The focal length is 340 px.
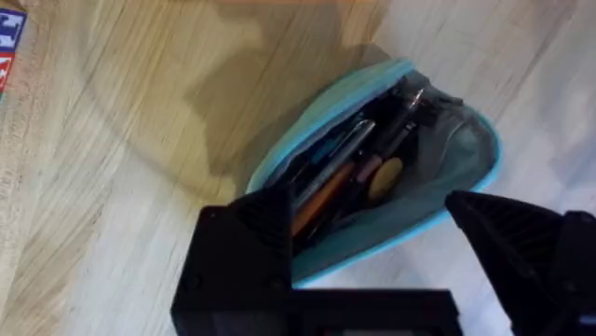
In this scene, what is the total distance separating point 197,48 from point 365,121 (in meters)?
0.136

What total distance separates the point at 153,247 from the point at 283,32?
0.210 meters

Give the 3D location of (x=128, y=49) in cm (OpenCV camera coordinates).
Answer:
(-12.1, -8.9, 24.8)

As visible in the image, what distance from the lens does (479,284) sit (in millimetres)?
350

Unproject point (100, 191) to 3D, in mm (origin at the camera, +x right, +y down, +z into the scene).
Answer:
(-159, 16, 276)

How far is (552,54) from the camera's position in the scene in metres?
0.288

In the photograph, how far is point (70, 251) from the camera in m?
0.288

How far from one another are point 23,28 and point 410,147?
0.953 ft

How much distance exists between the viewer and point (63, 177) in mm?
269

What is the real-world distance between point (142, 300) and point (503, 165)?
0.353m

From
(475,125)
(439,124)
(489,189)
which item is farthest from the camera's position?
(489,189)

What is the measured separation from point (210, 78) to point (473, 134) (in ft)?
0.634

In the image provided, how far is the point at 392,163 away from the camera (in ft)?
0.864

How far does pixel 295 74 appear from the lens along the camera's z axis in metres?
0.267

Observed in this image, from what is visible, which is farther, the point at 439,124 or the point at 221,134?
the point at 221,134

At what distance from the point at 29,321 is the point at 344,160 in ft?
1.024

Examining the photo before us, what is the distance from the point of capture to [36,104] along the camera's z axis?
25.1cm

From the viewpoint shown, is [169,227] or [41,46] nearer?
[41,46]

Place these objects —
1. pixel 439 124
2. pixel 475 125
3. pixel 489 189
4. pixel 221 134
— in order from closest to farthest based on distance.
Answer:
pixel 475 125 → pixel 439 124 → pixel 221 134 → pixel 489 189

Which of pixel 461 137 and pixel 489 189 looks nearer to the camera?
pixel 461 137

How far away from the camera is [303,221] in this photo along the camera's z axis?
10.25 inches

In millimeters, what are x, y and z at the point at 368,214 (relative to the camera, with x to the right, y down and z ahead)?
(56, 32, 259)

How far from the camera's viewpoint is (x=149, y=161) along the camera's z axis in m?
0.273
